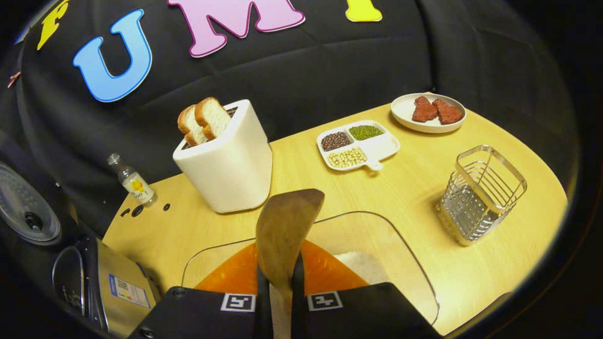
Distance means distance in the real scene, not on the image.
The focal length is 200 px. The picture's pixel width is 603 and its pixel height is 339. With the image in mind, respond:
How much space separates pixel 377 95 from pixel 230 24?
591mm

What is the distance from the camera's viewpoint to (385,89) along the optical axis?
68.0cm

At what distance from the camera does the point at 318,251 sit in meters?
0.119

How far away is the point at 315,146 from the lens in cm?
49.6

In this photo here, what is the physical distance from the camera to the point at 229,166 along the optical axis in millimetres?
302

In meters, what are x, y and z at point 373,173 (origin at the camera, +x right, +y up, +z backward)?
(0.136, -0.011, -0.362)

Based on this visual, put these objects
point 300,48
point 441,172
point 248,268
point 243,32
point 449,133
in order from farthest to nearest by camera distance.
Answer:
point 300,48, point 243,32, point 449,133, point 441,172, point 248,268

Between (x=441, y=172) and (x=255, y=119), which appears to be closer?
(x=441, y=172)

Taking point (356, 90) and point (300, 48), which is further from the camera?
point (356, 90)

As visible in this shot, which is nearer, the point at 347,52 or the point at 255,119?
the point at 255,119

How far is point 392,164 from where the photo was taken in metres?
0.363

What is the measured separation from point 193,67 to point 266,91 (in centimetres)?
24.7

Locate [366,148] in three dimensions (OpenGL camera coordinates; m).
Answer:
(0.140, 0.048, -0.409)

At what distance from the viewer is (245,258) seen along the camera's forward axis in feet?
0.351

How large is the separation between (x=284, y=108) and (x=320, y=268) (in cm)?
59.6

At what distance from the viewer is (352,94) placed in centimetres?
65.4

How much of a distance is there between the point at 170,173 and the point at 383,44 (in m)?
0.982

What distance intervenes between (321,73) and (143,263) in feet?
2.591

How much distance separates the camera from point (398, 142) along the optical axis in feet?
1.342

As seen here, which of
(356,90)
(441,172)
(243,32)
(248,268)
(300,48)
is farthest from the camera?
(356,90)

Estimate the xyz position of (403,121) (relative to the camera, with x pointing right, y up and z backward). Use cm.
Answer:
(25.3, 12.4, -42.9)

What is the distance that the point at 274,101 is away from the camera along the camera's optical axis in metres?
0.594

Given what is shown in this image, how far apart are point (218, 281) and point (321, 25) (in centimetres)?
70.7
